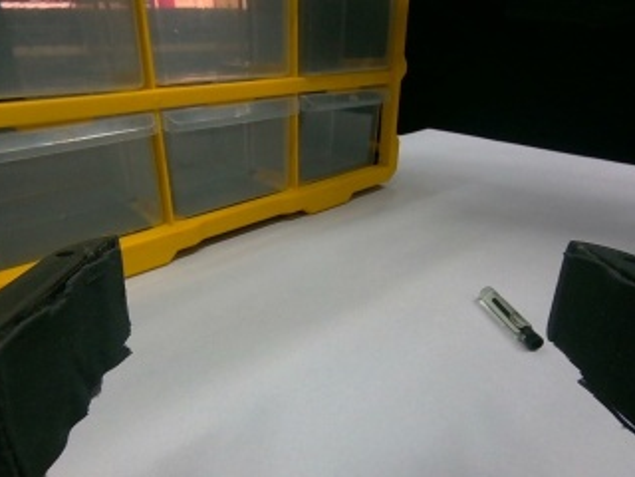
Prompt: How much more remote from the camera is the spot at pixel x=616, y=110 than the spot at pixel x=102, y=26? Answer in a sentence.
Response: The camera's distance to the spot at pixel x=616, y=110 is greater than its distance to the spot at pixel x=102, y=26 by 41.4 cm.

Prompt: Find the distance between the spot at pixel x=251, y=239 and the camera. Answer in a sentence.
Response: The spot at pixel x=251, y=239 is at a depth of 35.1 cm.

Prompt: Depth check: which is nearer the camera, the spot at pixel x=268, y=219 or the spot at pixel x=459, y=156? Answer in a sentence.
Response: Between the spot at pixel x=268, y=219 and the spot at pixel x=459, y=156, the one closer to the camera is the spot at pixel x=268, y=219.

